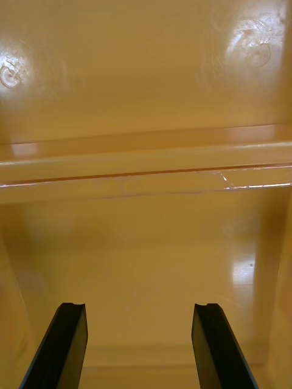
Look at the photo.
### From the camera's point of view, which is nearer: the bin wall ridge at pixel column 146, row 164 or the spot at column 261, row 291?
the bin wall ridge at pixel column 146, row 164

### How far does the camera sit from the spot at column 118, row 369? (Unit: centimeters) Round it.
33 cm

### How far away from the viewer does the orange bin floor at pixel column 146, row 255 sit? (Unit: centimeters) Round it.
26 cm

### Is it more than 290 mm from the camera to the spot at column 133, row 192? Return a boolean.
false

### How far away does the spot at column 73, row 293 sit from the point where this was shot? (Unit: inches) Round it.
11 in

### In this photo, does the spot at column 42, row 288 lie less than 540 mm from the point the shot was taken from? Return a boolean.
true

